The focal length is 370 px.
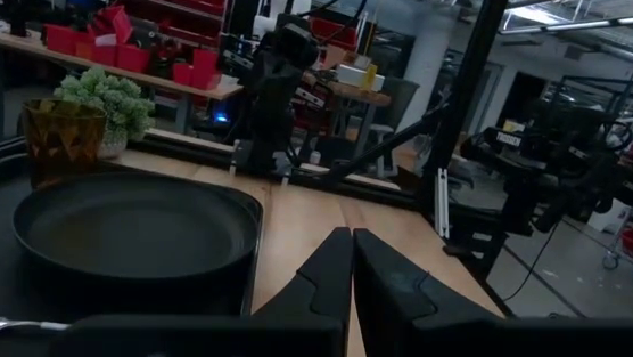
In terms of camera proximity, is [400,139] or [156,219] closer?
[156,219]

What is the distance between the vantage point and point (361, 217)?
27.12 inches

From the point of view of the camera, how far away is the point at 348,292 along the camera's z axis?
0.224 ft

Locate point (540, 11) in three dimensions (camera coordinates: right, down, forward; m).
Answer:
(2.753, -2.046, 4.471)

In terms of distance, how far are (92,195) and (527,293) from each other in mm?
2686

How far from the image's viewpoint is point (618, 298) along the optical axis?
2.66m

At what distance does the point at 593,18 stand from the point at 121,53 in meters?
5.05

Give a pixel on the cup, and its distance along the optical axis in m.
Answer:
(55, 138), 0.468 m

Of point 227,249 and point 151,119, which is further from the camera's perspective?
point 151,119

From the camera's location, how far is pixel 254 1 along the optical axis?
11.790 ft

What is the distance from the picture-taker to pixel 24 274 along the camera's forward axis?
0.34 meters

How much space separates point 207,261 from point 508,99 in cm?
513.7

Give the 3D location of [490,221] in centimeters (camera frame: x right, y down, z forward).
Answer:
(39.2, 9.8, 82.0)

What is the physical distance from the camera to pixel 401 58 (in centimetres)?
479.1

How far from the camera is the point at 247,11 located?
11.868 ft

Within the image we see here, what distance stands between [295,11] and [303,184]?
1708 millimetres

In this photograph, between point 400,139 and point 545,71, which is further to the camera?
point 545,71

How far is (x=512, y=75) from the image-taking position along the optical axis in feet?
15.32

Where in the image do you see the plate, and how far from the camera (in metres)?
[128, 224], 0.462 metres
